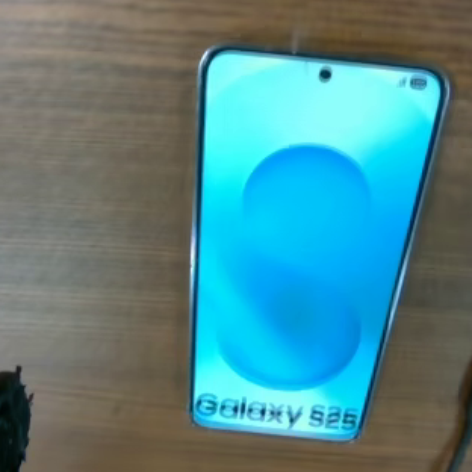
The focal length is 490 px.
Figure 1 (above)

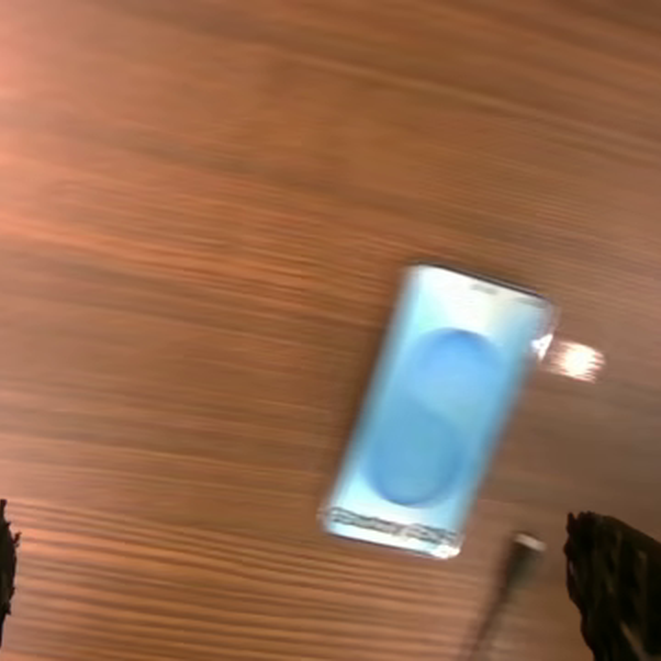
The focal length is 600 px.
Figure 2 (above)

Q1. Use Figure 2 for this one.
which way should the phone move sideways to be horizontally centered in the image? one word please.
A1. Left.

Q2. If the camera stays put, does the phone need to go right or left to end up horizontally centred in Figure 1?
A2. Left.

